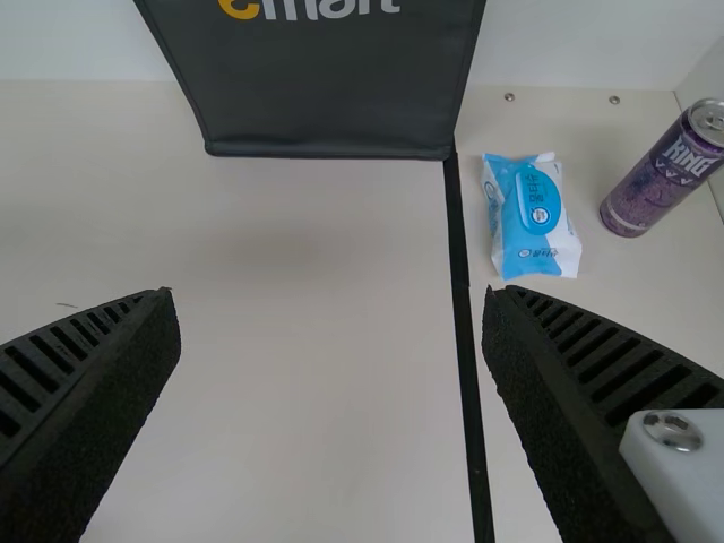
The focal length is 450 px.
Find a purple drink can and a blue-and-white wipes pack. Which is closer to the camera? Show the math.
Purple drink can: pixel (687, 153), depth ≈ 38.0 cm
Blue-and-white wipes pack: pixel (536, 240), depth ≈ 44.2 cm
Comparison: 38.0 < 44.2
Closer: purple drink can
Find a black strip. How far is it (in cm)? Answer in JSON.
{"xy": [481, 502], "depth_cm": 38.5}
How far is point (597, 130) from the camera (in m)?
0.564
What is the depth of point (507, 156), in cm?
54.3
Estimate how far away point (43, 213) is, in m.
0.499
